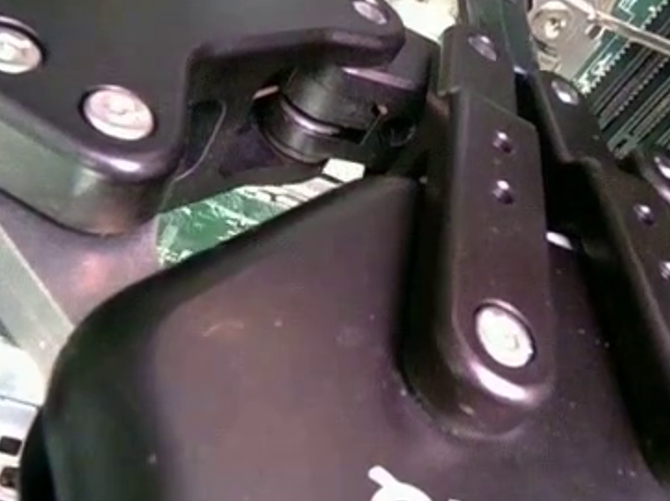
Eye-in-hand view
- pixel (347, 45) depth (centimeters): 10
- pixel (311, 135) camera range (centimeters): 11
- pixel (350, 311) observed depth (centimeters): 7
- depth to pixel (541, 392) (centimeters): 6
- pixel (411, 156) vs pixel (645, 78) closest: pixel (411, 156)
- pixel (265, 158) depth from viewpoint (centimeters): 11
